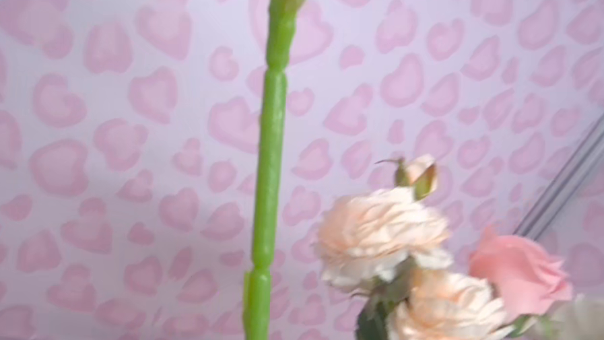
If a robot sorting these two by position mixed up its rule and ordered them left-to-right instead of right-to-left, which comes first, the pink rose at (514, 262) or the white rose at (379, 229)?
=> the white rose
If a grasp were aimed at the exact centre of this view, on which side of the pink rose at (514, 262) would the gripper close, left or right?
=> left
